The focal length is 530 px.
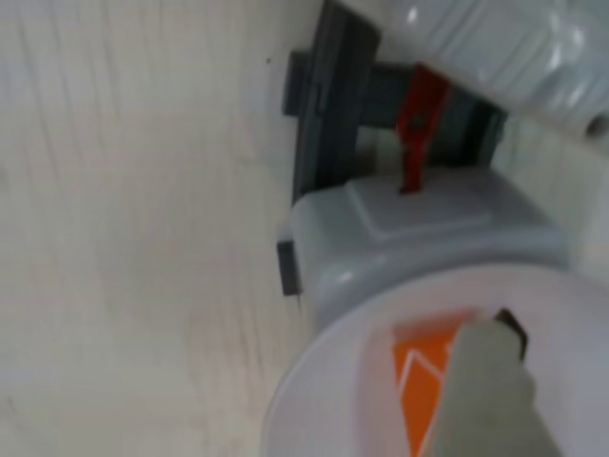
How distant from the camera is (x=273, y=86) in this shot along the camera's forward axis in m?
0.131

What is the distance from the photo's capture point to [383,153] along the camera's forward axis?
138mm

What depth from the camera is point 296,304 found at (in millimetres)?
166

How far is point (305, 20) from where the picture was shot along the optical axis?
0.409ft

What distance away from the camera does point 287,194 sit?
147mm

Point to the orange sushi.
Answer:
(419,375)

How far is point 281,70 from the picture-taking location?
12.9 cm

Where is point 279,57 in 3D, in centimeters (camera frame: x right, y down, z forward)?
(-1.6, -4.3, 12.8)

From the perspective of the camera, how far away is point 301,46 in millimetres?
128

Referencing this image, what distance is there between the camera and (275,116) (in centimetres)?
13.5
